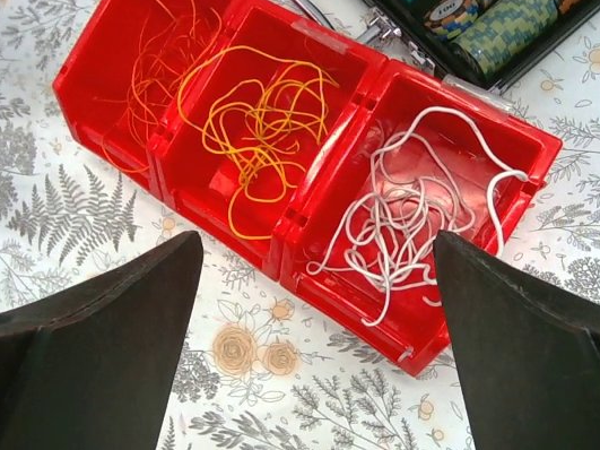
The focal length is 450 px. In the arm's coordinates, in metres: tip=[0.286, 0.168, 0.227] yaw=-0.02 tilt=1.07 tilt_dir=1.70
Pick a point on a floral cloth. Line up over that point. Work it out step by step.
Floral cloth: pixel (271, 378)
Spot straight below the gripper: (389, 254)
Gap right in the picture ≈ -0.101 m
Gap up in the picture ≈ -0.099 m
Picture right, in the arm's axes = (cos(yaw), sin(yaw)) = (cos(-0.02), sin(-0.02)) = (1.000, -0.020)
Picture up, in the arm's axes = (-sin(yaw), cos(yaw)) = (0.020, 1.000)
Move = gap right · picture right + gap up · picture up = -0.101 · (1.000, -0.020) + (-0.099) · (0.020, 1.000) = (-0.103, -0.097) m
New position = tip + move = (0.286, 0.168) + (-0.103, -0.097) = (0.183, 0.071) m
Length of the move = √((-0.103)² + (-0.097)²) = 0.141 m
Lined up before moving (within 0.02 m)? 0.141 ≥ 0.02, so no
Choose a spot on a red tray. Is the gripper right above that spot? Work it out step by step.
Red tray: pixel (382, 93)
Spot straight below the gripper: (389, 254)
Gap right in the picture ≈ 0.007 m
Gap up in the picture ≈ 0.103 m
Picture right, in the arm's axes = (cos(yaw), sin(yaw)) = (cos(-0.02), sin(-0.02)) = (1.000, -0.020)
Picture up, in the arm's axes = (-sin(yaw), cos(yaw)) = (0.020, 1.000)
Move = gap right · picture right + gap up · picture up = 0.007 · (1.000, -0.020) + 0.103 · (0.020, 1.000) = (0.009, 0.103) m
New position = tip + move = (0.286, 0.168) + (0.009, 0.103) = (0.295, 0.271) m
Length of the move = √(0.009² + 0.103²) = 0.103 m
Lined up (within 0.02 m)? 0.103 ≥ 0.02, so no
